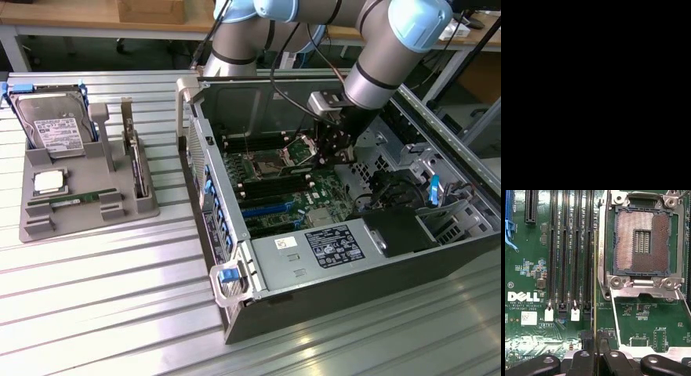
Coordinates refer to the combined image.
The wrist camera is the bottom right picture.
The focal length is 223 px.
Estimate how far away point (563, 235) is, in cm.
18.6
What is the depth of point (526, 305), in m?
0.19
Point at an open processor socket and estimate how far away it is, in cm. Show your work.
Pixel: (641, 242)
Opposite edges: (597, 275), (683, 262)
Apparent size = √((683 - 597)² + (275 - 262)²) = 87 px
Actual size ≈ 7.8 cm
Depth = focal length × actual size / apparent size = 223 × 7.8 / 87 = 20.0 cm
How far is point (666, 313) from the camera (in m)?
0.20
